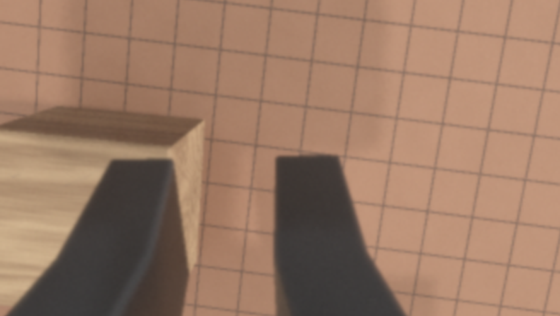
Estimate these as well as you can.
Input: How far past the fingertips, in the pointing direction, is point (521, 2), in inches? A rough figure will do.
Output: Point (521, 2) is 4 in ahead.
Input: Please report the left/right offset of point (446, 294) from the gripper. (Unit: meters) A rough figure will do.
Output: It comes to 0.05 m to the right.
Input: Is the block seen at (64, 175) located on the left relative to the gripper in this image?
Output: yes
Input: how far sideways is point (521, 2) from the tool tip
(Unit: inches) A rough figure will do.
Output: I'd say 3 in to the right.
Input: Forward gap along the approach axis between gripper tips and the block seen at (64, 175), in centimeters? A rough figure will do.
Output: Something like 4 cm.
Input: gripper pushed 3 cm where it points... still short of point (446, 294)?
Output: yes
